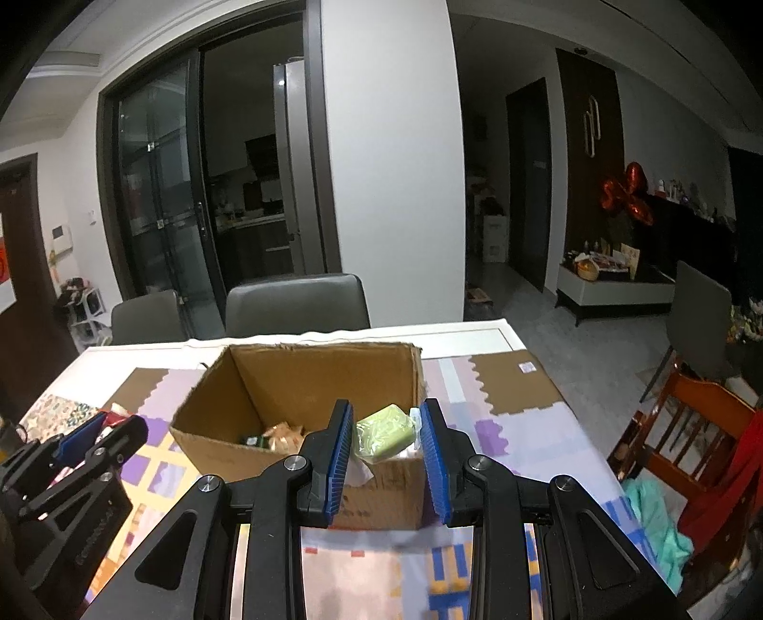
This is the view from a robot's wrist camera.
which direction in depth does the cardboard box at <255, 386> travel to get to the pale green snack: farther from the camera or closer to it?
=> closer
In comparison with the pale green snack, is the cardboard box at <255, 386> positioned left or right in the photo?
=> left
Would the gripper, opening to 1 cm, be too small for the pale green snack?
=> Yep.
